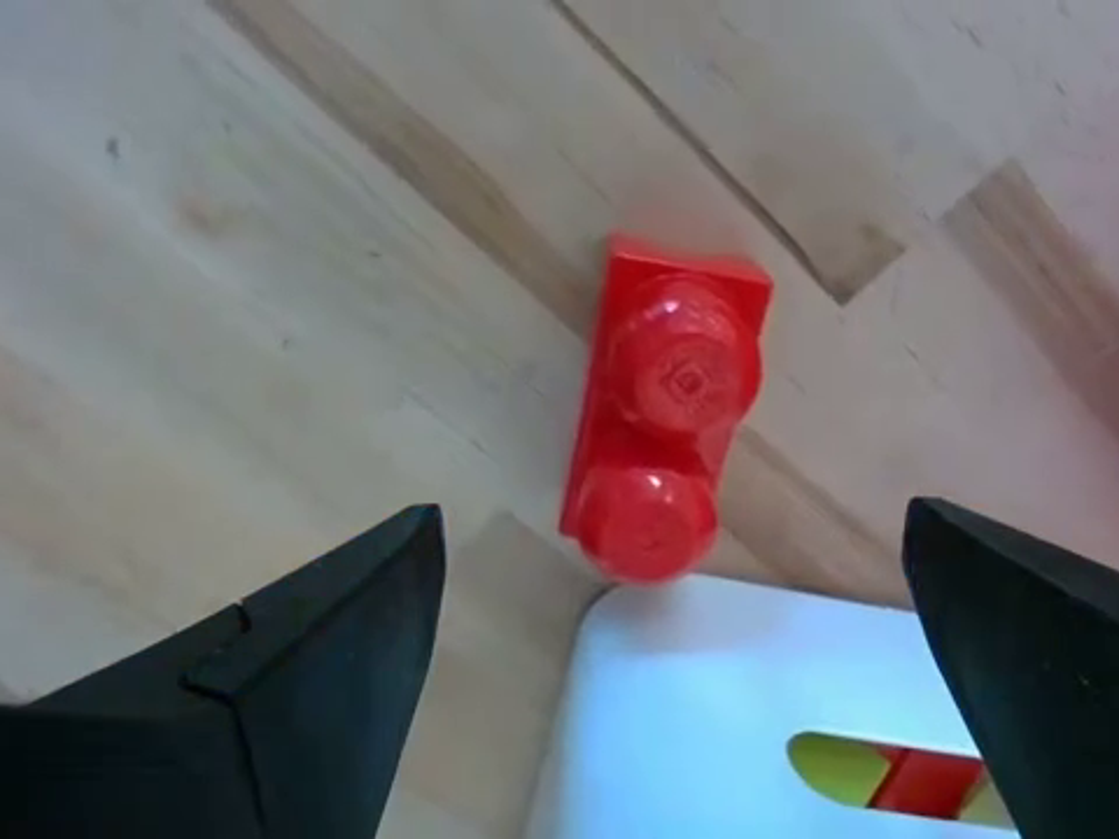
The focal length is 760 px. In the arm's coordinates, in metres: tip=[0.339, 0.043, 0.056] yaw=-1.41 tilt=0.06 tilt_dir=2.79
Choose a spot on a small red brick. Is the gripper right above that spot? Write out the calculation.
Small red brick: at (670, 406)
Where the gripper would land: (683, 442)
Offset right in the picture ≈ -0.003 m
Offset up in the picture ≈ 0.009 m
Picture right, in the arm's axes = (cos(yaw), sin(yaw)) = (cos(-1.41), sin(-1.41)) = (0.160, -0.987)
Picture up, in the arm's axes = (-sin(yaw), cos(yaw)) = (0.987, 0.160)
Move = offset right · picture right + offset up · picture up = -0.003 · (0.160, -0.987) + 0.009 · (0.987, 0.160) = (0.008, 0.004) m
New position = tip + move = (0.339, 0.043) + (0.008, 0.004) = (0.347, 0.047) m
Length of the move = √(0.008² + 0.004²) = 0.009 m
Lined up (within 0.02 m)? 0.009 < 0.02, so yes
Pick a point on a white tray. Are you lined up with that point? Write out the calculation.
White tray: at (812, 723)
Where the gripper would land: (683, 442)
Offset right in the picture ≈ 0.025 m
Offset up in the picture ≈ -0.051 m
Picture right, in the arm's axes = (cos(yaw), sin(yaw)) = (cos(-1.41), sin(-1.41)) = (0.160, -0.987)
Picture up, in the arm's axes = (-sin(yaw), cos(yaw)) = (0.987, 0.160)
Move = offset right · picture right + offset up · picture up = 0.025 · (0.160, -0.987) + (-0.051) · (0.987, 0.160) = (-0.046, -0.033) m
New position = tip + move = (0.339, 0.043) + (-0.046, -0.033) = (0.293, 0.010) m
Length of the move = √((-0.046)² + (-0.033)²) = 0.057 m
Lined up (within 0.02 m)? 0.057 ≥ 0.02, so no
